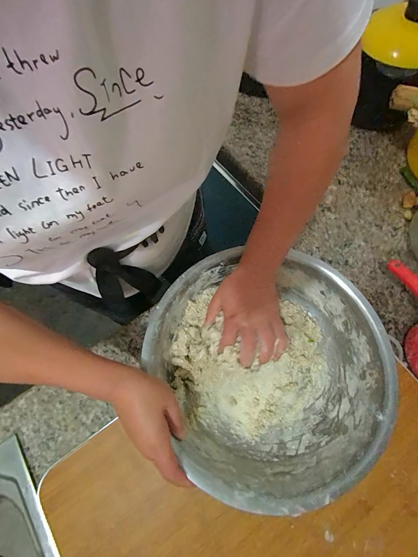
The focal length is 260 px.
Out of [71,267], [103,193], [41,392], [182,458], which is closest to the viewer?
[103,193]

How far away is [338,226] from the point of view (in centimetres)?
56.8

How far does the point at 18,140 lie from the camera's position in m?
0.156

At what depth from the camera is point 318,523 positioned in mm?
377

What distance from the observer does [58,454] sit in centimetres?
42.7

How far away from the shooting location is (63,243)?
0.220 metres

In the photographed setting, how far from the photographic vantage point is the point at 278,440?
405mm

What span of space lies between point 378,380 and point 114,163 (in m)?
0.422

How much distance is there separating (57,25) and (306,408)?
1.670ft

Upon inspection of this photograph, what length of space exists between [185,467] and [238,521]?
0.500ft

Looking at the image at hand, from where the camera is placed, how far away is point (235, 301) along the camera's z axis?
1.272 ft

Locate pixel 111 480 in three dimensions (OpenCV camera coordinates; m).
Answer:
(-0.154, 0.320, 0.409)

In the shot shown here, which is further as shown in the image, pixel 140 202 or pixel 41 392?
pixel 41 392

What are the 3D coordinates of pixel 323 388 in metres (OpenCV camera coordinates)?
(0.192, 0.184, 0.433)

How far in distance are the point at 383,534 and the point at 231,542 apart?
0.218 meters

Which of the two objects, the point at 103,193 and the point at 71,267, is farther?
the point at 71,267

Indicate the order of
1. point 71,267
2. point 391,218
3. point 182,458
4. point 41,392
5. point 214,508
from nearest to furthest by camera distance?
point 71,267
point 182,458
point 214,508
point 41,392
point 391,218

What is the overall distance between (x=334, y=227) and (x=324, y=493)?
47.1 centimetres

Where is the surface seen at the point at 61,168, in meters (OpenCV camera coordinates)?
(-0.098, -0.073, 0.171)

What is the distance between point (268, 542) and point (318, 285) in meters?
0.388

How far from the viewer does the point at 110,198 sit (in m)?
0.194

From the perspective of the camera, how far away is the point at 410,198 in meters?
0.571

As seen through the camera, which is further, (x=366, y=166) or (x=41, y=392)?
(x=366, y=166)
